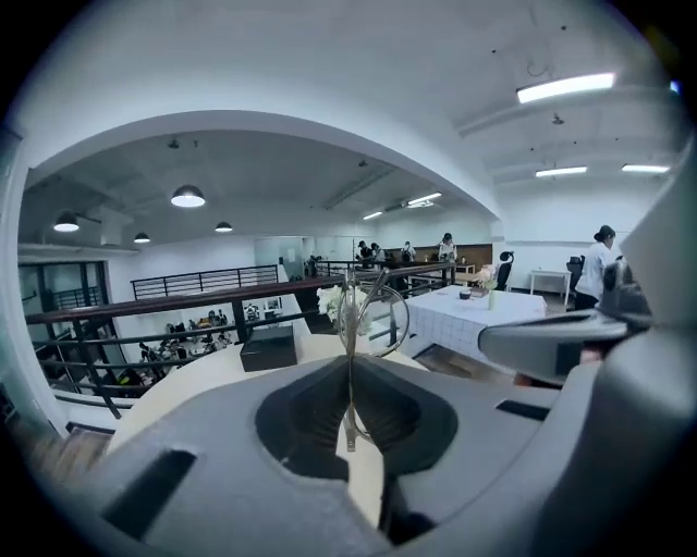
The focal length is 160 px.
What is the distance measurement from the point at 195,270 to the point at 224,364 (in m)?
6.03

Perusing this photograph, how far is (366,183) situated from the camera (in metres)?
4.28

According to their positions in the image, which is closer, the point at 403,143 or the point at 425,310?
the point at 425,310

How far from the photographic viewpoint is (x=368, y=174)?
3.99m

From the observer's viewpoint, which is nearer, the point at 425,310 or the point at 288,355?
the point at 288,355

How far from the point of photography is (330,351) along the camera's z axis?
65.4 centimetres

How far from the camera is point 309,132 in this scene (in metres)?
1.01

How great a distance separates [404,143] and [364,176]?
302.0 cm

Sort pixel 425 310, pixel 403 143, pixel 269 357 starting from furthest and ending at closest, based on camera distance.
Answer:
pixel 403 143, pixel 425 310, pixel 269 357

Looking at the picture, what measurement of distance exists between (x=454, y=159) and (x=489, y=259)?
4.06 m

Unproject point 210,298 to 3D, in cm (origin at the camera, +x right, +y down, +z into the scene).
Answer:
(-77.9, 12.9, 76.6)

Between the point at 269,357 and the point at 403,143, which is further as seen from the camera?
the point at 403,143

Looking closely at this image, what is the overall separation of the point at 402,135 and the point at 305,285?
5.882ft

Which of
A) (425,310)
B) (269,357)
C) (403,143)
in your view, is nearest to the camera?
(269,357)

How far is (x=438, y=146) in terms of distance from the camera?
175.6 cm

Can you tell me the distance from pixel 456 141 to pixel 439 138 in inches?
27.12

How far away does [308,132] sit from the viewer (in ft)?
3.30

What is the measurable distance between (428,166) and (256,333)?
88.79 inches

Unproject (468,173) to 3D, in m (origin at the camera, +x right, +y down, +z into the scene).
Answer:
(2.142, -1.834, 2.265)

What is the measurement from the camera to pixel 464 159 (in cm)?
217.6

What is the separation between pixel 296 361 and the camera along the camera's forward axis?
1.857 feet

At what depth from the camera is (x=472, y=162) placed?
2.34 m

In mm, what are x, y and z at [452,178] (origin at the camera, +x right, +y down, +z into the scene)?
(1494, -1401, 1936)
